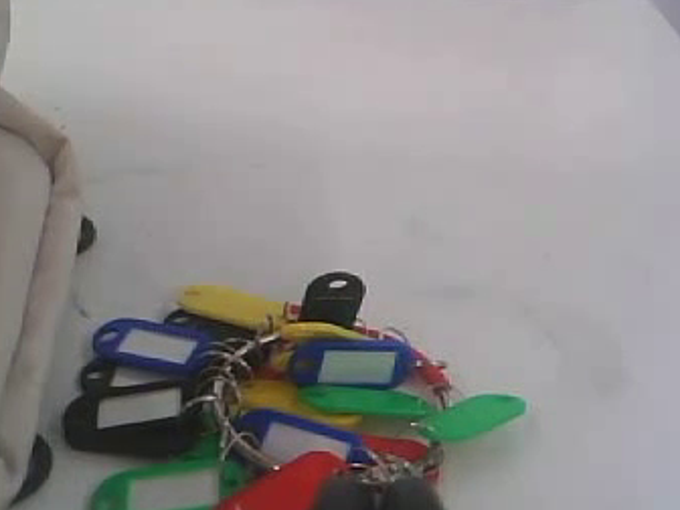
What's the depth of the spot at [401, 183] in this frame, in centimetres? 51.0 centimetres.
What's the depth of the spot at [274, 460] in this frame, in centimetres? 32.7 centimetres.
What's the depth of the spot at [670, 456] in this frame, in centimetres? 35.0 centimetres.
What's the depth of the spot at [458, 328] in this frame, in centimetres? 41.0 centimetres.
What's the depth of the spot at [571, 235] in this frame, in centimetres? 47.1 centimetres.
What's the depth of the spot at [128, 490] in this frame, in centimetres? 32.5 centimetres.
